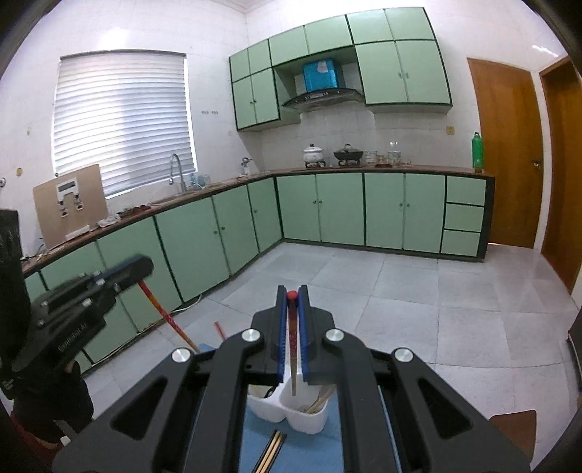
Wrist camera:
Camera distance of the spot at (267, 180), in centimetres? roughly 218.8 centimetres
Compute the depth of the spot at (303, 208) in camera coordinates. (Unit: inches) roughly 88.3 inches
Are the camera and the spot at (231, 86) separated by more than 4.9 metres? no
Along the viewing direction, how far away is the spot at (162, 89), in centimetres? roughly 150.3 centimetres
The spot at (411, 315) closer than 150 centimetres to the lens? yes
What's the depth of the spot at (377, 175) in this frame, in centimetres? roughly 173.0 centimetres
